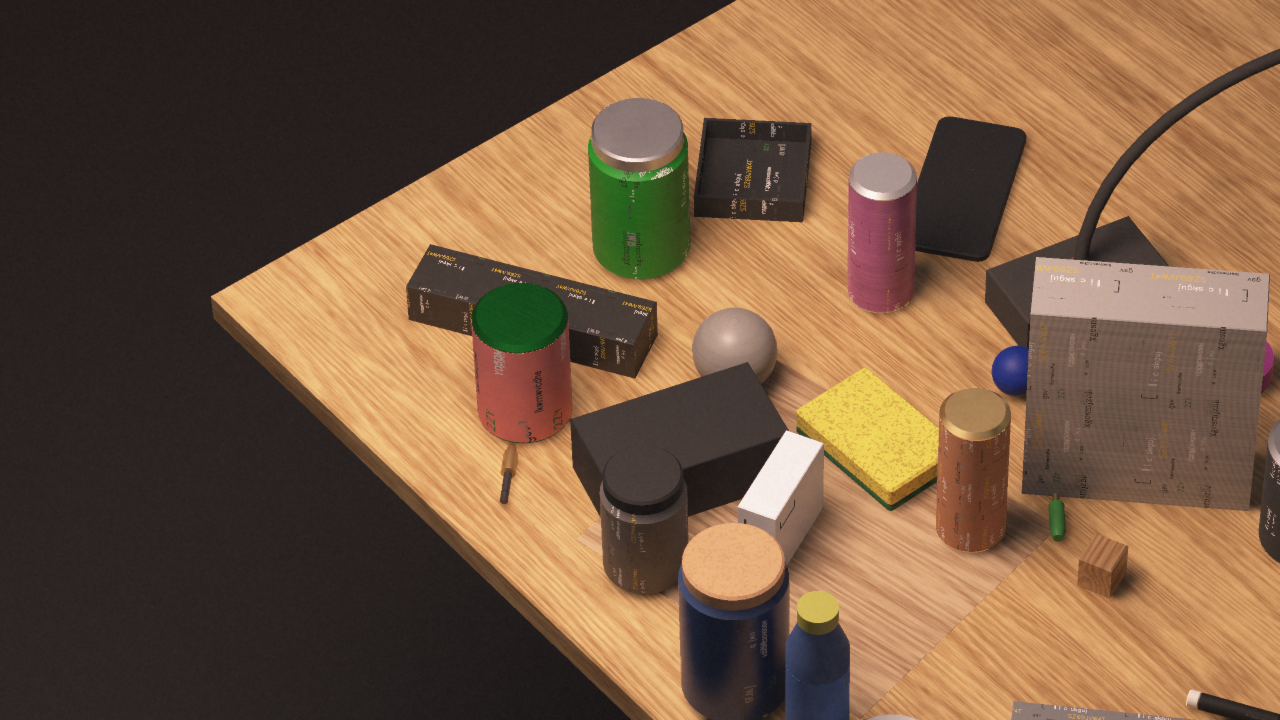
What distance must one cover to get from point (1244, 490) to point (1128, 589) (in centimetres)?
12.2

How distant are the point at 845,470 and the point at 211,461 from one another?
4.294 feet

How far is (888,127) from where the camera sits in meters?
3.92

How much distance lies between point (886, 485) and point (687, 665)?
24.8 cm

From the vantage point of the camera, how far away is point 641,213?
12.300ft

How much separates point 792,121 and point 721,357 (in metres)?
0.33

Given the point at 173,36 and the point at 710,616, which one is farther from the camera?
the point at 173,36

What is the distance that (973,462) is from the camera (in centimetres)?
352.4

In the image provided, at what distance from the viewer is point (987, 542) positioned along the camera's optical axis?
11.786ft

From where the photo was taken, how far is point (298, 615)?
4.68 meters

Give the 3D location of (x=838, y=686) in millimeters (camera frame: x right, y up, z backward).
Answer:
(142, -234, -3415)

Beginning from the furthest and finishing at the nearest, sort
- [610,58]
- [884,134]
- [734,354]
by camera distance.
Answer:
[610,58] > [884,134] > [734,354]

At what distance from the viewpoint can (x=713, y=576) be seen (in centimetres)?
340.4

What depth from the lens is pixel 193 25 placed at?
527.4 centimetres

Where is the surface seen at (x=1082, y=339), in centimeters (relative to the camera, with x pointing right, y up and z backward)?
(32.6, 1.5, -351.1)

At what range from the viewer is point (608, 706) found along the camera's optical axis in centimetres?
459.1

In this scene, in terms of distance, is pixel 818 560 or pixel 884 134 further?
pixel 884 134

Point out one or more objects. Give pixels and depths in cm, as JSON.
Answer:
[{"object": "tray", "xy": [753, 170], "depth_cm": 388.9}, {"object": "ball", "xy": [734, 343], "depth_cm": 367.5}]
